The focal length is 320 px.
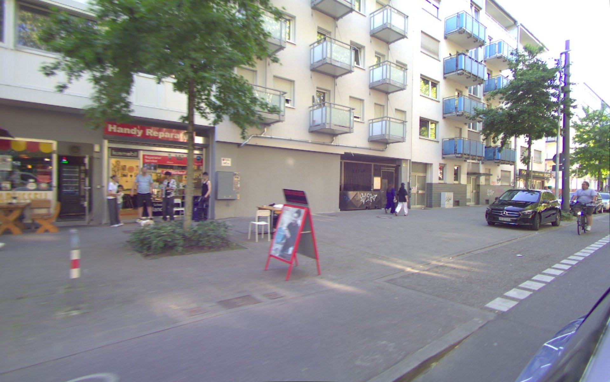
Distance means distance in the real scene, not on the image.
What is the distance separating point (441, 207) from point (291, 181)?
1186 centimetres

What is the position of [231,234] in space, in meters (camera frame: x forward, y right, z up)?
(8.70, -1.91, -1.26)

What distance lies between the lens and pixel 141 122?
11.4 meters

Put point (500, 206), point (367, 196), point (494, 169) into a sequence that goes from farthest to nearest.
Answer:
point (494, 169) > point (367, 196) > point (500, 206)

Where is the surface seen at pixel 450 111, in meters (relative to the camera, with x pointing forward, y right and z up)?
(22.27, 10.60, 5.17)

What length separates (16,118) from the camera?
933 centimetres

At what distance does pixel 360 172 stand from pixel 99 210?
1660 cm

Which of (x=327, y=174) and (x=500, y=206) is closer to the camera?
(x=500, y=206)

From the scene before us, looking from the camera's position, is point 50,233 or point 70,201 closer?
point 50,233

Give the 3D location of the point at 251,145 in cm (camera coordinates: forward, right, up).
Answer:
(1305, -206, 165)

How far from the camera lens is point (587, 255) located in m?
7.38

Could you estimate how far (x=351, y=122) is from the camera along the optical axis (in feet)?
47.6

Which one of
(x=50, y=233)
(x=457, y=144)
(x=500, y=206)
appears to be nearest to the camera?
(x=50, y=233)

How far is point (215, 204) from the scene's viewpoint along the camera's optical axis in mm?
12124

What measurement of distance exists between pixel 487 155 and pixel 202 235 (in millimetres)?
26188

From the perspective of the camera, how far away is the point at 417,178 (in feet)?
69.0

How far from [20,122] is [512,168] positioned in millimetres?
35217

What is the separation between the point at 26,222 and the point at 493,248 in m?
13.3

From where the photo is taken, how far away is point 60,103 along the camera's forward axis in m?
9.12

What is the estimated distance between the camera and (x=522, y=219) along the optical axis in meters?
12.1

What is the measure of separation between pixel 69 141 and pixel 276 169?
740 centimetres

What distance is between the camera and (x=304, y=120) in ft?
47.2

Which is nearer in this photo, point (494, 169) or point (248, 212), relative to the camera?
point (248, 212)
